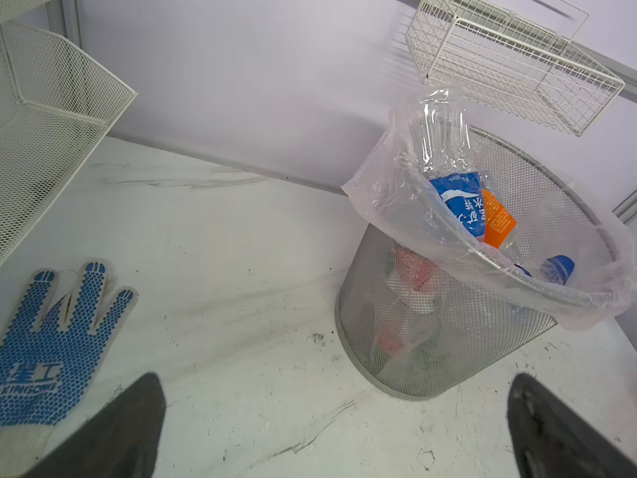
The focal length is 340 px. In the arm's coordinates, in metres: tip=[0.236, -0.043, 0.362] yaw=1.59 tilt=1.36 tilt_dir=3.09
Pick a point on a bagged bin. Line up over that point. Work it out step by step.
Bagged bin: pixel (441, 300)
Going straight down, the gripper lands: below the picture
Error right in the picture ≈ 0.160 m
Error up in the picture ≈ 0.161 m
Picture right, in the arm's axes = (cos(yaw), sin(yaw)) = (cos(1.59), sin(1.59)) = (-0.019, 1.000)
Picture up, in the arm's axes = (-sin(yaw), cos(yaw)) = (-1.000, -0.019)
Move = error right × picture right + error up × picture up = 0.160 × (-0.019, 1.000) + 0.161 × (-1.000, -0.019) = (-0.164, 0.157) m
Goal = tip + move = (0.236, -0.043) + (-0.164, 0.157) = (0.072, 0.114) m
Distance to move = √((-0.164)² + 0.157²) = 0.227 m
Already lined up (within 0.02 m)? 0.227 ≥ 0.02, so no
